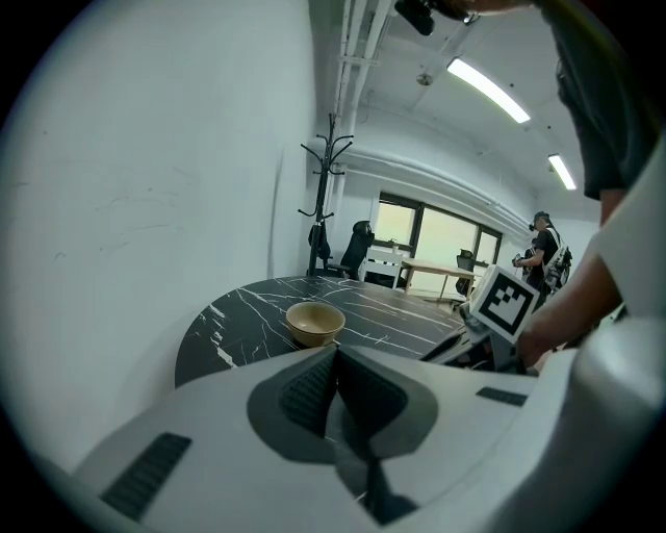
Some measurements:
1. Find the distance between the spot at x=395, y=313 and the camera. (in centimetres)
That's 48 cm.
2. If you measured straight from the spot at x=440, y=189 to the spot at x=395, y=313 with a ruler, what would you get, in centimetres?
They're about 280 cm apart.
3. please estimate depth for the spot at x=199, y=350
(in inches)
About 8 in.
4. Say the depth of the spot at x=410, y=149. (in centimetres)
197 cm.
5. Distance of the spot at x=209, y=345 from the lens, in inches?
Close to 9 in.
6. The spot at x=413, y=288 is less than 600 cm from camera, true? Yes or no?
Yes
